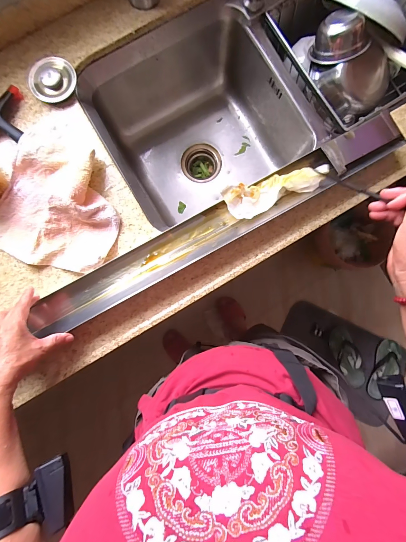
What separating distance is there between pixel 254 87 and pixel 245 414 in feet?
2.289

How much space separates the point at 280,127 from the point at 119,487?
0.692 m

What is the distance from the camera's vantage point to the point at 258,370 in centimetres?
34.5

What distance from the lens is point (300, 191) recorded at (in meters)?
0.463

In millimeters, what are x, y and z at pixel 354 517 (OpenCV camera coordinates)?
(77, 125, 134)

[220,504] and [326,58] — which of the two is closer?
[220,504]

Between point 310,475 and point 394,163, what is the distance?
21.46 inches

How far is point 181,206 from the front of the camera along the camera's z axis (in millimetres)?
701

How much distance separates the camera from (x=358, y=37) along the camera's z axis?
507mm

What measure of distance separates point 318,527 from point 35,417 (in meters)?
1.420

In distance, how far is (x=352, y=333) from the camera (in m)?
1.159

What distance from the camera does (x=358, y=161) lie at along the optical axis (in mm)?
451

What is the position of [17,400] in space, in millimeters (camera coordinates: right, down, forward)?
(-319, 223, 450)

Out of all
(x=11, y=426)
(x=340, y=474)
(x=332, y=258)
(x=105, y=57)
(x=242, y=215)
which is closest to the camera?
(x=340, y=474)

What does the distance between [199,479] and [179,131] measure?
759 mm

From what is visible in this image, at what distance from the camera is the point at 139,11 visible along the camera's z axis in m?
0.497

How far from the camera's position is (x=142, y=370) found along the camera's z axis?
1.216 metres

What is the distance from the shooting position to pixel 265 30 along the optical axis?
21.55 inches

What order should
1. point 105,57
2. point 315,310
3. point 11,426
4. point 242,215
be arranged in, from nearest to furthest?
point 11,426 → point 242,215 → point 105,57 → point 315,310

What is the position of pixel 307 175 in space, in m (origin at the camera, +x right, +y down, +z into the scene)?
(0.173, -0.157, 0.434)

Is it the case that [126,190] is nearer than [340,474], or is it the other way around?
[340,474]

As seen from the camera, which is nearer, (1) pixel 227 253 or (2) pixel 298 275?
(1) pixel 227 253

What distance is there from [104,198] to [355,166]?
44.0 cm
